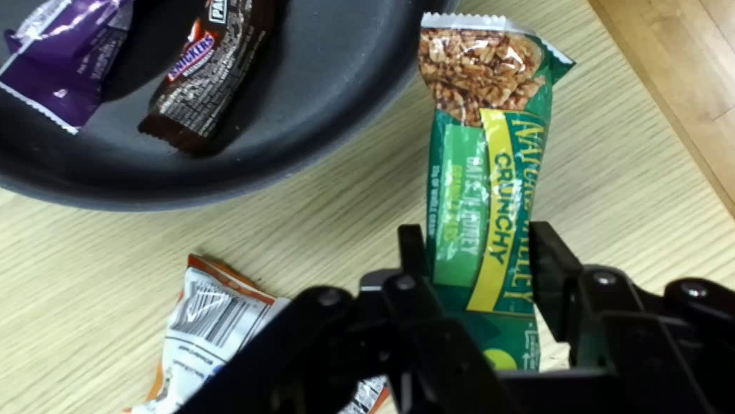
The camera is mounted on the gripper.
the barcode at (212, 312) z distance from camera (cm): 23.2
measured depth of point (177, 125) (cm): 24.3
camera depth of the label at (219, 8) (cm): 25.0
camera depth of the green wrapper at (483, 189) (cm): 15.7
the green wrapper at (483, 189) to the barcode at (212, 312) dist (cm): 13.8
